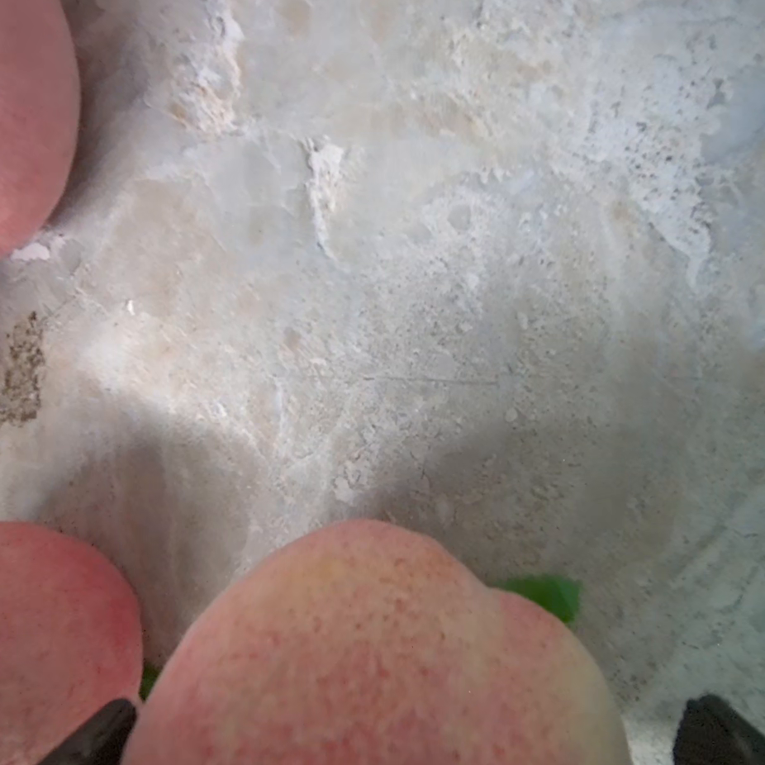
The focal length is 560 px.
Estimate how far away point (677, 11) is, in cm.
11.0
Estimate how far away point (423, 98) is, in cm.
12.0
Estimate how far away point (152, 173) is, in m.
0.132
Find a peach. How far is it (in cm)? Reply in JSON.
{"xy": [378, 748], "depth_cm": 6.9}
